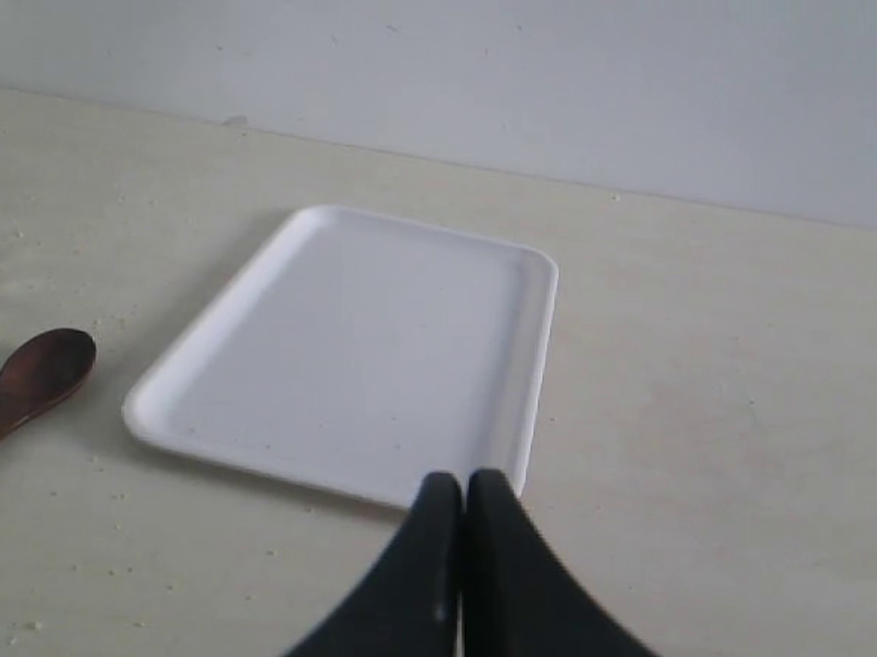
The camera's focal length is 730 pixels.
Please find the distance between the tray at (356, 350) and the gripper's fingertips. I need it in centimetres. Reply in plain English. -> It's 31.3 cm.
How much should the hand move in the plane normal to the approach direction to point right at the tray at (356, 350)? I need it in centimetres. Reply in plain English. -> Shift 6.2 cm left and 8.9 cm down.
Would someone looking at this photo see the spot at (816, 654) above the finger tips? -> No.
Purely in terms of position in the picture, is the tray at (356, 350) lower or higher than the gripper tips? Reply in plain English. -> In the picture, the tray at (356, 350) appears higher than the gripper tips.
